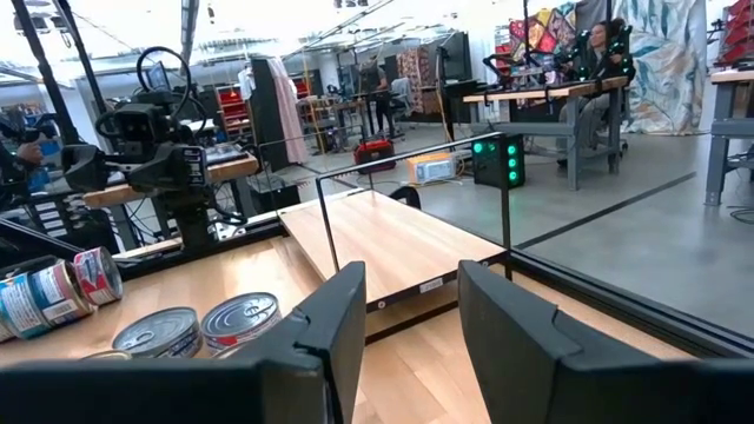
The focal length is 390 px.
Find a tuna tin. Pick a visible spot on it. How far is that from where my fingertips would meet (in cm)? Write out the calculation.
Where the fingertips would meet: at (412, 277), depth ≈ 10.9 cm
Tuna tin: at (163, 336), depth ≈ 41.1 cm
Forward = object depth − fingertip depth = 41.1 − 10.9 = 30.2 cm
Right of the fingertips ≈ -23.9 cm
Down from the fingertips ≈ 11.5 cm
Straight-line distance = √(forward² + right² + down²) = √(30.2² + (-23.9)² + 11.5²) = 40.2 cm
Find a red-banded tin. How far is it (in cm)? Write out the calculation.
Pixel: (98, 276)
Edge pixels: (90, 250), (106, 303)
Apparent size = √((106 − 90)² + (303 − 250)²) = 55 px
True size ≈ 8.5 cm
Depth = focal length × true size ÷ apparent size = 390 × 8.5 ÷ 55 = 60.3 cm
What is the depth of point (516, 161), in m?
3.37
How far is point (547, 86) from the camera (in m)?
3.06
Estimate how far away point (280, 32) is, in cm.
456.5
